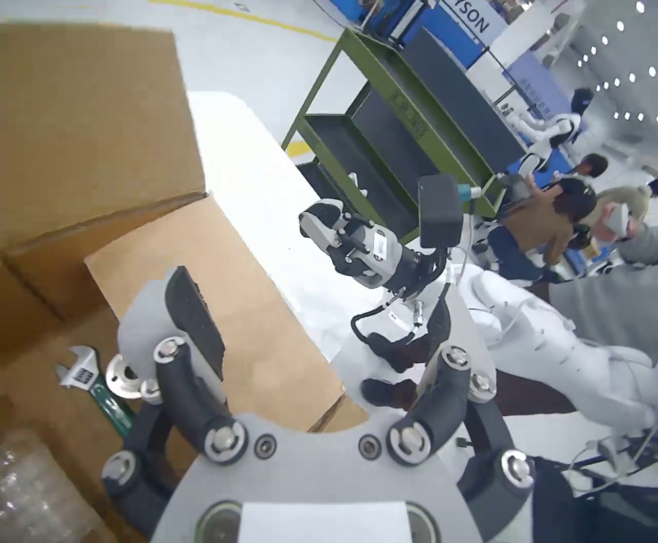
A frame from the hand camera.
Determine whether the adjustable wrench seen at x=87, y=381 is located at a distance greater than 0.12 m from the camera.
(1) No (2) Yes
(2)
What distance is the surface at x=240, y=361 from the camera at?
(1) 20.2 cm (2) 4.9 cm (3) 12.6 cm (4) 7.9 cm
(1)
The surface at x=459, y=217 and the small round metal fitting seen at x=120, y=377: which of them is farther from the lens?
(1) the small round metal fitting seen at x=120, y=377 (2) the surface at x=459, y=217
(1)
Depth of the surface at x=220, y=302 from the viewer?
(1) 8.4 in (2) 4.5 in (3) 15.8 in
(1)
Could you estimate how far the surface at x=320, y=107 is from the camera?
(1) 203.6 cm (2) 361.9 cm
(1)
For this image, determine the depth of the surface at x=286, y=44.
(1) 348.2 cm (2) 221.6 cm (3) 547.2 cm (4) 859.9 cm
(2)
